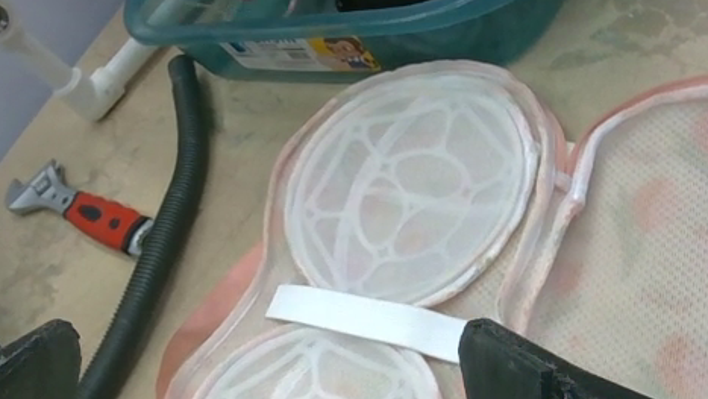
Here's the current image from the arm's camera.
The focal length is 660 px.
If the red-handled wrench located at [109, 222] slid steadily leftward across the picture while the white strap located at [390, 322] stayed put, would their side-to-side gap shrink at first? no
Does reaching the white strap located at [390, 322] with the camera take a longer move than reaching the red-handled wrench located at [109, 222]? no
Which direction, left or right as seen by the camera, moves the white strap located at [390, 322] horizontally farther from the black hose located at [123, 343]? right
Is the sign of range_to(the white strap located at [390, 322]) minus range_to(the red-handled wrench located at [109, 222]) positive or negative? negative
